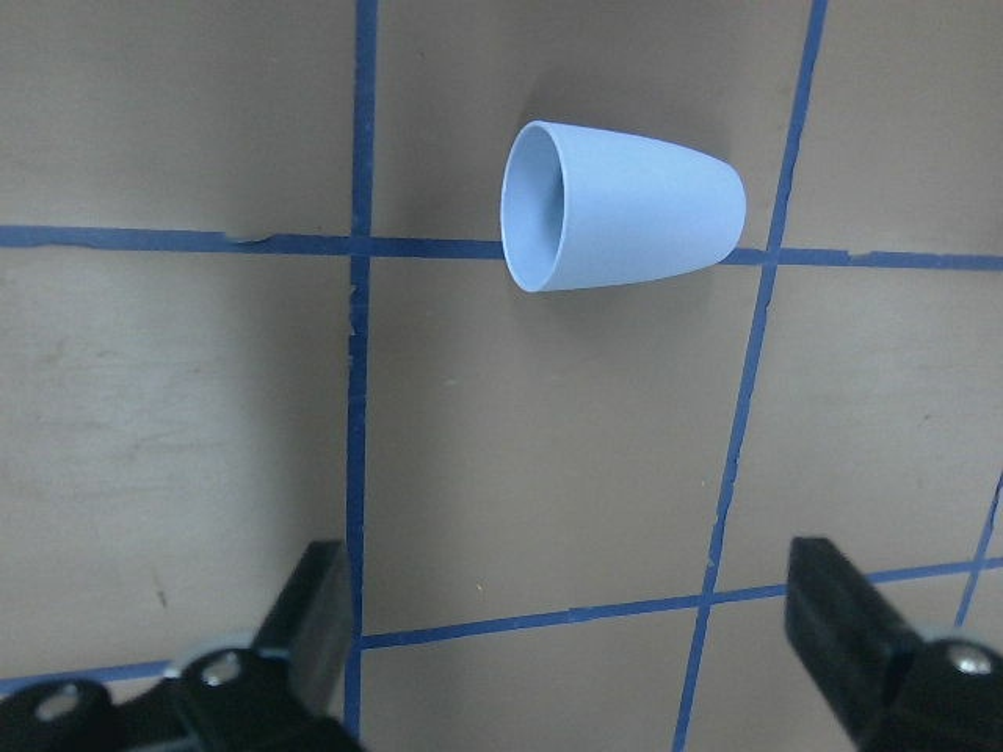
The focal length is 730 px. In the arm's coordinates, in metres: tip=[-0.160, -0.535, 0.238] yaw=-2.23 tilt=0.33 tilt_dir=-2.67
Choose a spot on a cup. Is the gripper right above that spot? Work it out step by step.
Cup: pixel (604, 207)
Where the gripper would land: (407, 299)
Error right in the picture ≈ 0.080 m
Error up in the picture ≈ 0.050 m
Picture right, in the arm's axes = (cos(yaw), sin(yaw)) = (cos(-2.23), sin(-2.23)) = (-0.612, -0.790)
Picture up, in the arm's axes = (-sin(yaw), cos(yaw)) = (0.790, -0.612)
Move = error right * picture right + error up * picture up = 0.080 * (-0.612, -0.790) + 0.050 * (0.790, -0.612) = (-0.009, -0.094) m
Target = tip + move = (-0.160, -0.535) + (-0.009, -0.094) = (-0.169, -0.629) m
Length of the move = sqrt((-0.009)^2 + (-0.094)^2) = 0.094 m
Lined up (within 0.02 m)? 0.094 >= 0.02, so no
